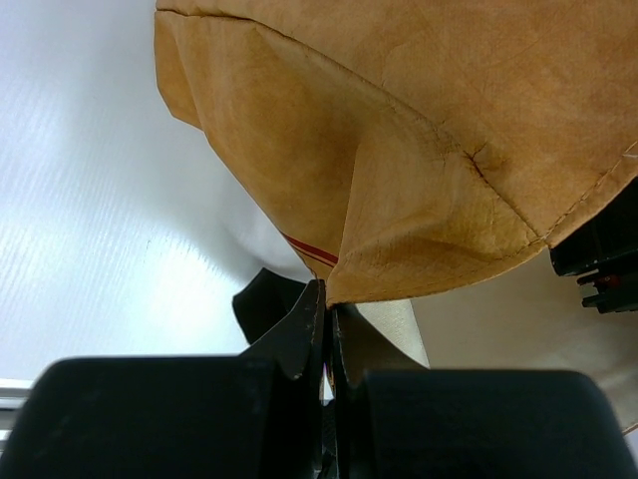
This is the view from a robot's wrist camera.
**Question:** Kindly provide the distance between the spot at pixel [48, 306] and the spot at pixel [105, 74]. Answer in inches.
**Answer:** 6.8

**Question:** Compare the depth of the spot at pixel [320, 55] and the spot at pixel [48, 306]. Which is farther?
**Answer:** spot at pixel [48, 306]

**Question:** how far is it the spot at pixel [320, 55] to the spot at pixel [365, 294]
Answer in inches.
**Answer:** 3.2

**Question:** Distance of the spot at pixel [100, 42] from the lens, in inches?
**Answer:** 9.9

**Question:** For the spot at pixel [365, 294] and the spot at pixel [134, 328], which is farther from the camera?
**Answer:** spot at pixel [134, 328]

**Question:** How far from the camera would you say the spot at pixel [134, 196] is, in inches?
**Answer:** 11.5

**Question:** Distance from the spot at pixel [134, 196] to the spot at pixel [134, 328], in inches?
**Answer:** 4.4

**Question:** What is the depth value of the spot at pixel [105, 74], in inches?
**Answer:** 10.2

